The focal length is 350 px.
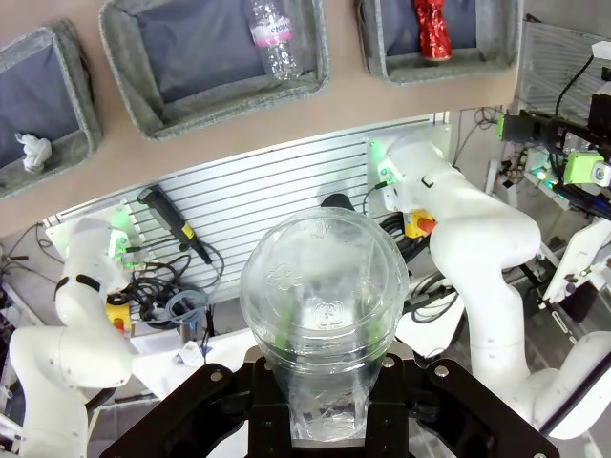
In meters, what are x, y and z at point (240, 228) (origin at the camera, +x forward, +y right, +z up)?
(0.859, -0.175, 0.018)

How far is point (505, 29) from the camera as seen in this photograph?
48.5 cm

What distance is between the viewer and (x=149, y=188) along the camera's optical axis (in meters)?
0.715

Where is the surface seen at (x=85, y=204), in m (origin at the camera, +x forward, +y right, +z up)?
(0.686, -0.521, 0.072)

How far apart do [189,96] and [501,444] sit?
0.550 m

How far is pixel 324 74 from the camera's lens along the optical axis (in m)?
0.465

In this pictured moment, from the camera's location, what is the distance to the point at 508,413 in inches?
3.15

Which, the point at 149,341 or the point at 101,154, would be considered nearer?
the point at 101,154

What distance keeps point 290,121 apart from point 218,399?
1.743 feet

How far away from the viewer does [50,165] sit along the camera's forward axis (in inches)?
17.66

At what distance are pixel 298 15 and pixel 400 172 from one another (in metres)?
0.440

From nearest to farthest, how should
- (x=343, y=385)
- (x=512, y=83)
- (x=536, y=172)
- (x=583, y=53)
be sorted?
1. (x=343, y=385)
2. (x=512, y=83)
3. (x=583, y=53)
4. (x=536, y=172)

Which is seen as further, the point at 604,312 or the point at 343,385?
the point at 604,312

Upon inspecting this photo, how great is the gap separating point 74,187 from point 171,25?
330 millimetres

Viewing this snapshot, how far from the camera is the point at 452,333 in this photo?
4.459 ft

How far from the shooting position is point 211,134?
0.543 m

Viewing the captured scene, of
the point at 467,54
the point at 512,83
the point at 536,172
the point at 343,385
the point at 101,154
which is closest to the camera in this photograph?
the point at 343,385

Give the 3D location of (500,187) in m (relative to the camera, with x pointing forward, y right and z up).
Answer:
(2.010, 1.242, 0.315)

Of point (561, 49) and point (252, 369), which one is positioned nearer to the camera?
point (252, 369)

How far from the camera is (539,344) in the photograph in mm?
2401

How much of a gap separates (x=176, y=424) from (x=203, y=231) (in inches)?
31.00

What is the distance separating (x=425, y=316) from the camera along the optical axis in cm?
115.9

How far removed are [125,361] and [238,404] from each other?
54.8cm
